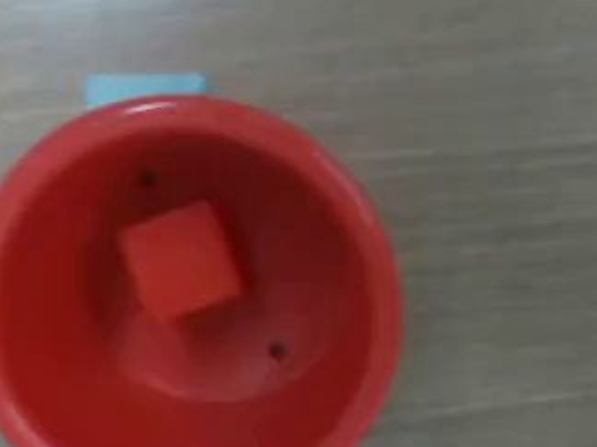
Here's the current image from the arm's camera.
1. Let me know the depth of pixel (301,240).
30.7cm.
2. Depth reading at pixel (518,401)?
31.9cm.
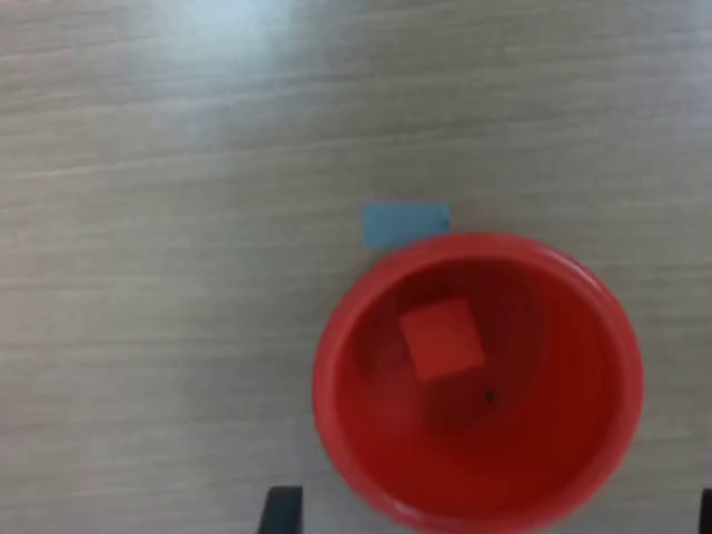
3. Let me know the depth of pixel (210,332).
27.2cm.
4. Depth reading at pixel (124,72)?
25.4cm.
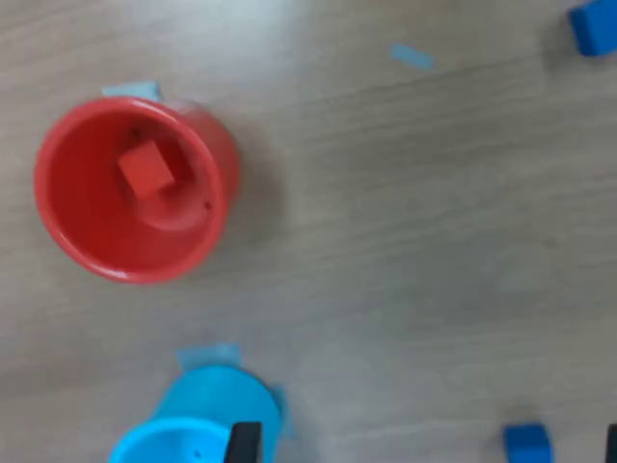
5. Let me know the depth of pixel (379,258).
36.3cm.
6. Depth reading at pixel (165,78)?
34.1cm.
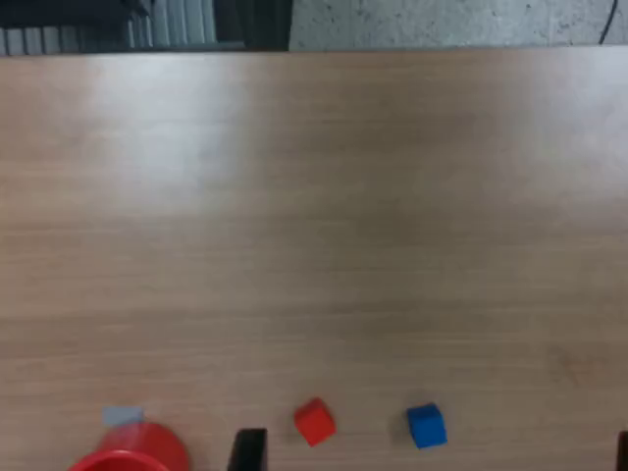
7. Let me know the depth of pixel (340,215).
50.6cm.
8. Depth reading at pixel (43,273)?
49.6cm.
